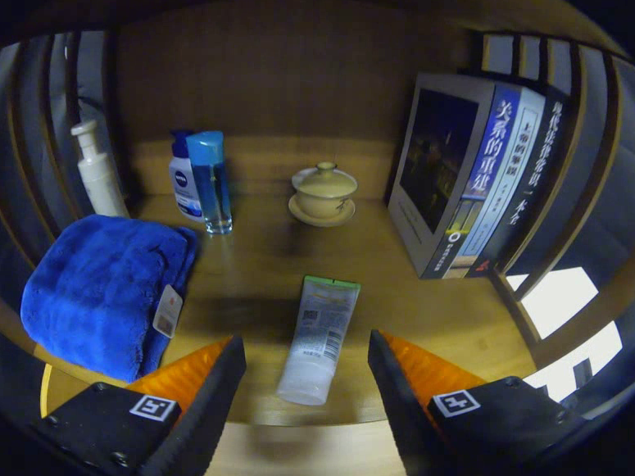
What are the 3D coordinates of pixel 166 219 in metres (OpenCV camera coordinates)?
(-0.227, -0.033, 0.360)

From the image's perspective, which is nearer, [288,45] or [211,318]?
[211,318]

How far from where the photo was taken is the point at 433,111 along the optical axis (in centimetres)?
25.4

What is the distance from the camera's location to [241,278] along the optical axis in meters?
0.277

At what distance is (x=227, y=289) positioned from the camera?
0.262 m

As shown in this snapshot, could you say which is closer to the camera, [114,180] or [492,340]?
[492,340]

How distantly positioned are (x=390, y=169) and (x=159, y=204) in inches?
15.06

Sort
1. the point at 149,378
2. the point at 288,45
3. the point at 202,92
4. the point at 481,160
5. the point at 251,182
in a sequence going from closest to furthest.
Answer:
the point at 149,378 < the point at 481,160 < the point at 288,45 < the point at 202,92 < the point at 251,182

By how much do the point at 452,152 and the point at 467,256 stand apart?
0.436 ft

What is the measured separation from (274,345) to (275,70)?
36.6cm

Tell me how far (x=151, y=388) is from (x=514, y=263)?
13.93 inches

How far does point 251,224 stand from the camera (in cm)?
35.4

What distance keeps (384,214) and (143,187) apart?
413 millimetres

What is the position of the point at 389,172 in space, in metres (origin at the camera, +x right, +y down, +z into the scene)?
(0.115, -0.118, 0.402)

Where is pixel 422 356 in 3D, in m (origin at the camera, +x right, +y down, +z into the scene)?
(0.051, 0.065, 0.110)

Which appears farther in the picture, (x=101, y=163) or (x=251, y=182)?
(x=251, y=182)

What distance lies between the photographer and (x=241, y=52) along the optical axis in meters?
0.257

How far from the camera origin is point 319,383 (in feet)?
0.515

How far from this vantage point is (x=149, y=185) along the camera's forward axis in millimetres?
394

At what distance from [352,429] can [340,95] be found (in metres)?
0.423

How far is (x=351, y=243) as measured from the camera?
0.337 meters

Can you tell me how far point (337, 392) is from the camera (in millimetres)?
183

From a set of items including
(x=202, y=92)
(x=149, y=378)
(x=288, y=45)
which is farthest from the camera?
(x=202, y=92)
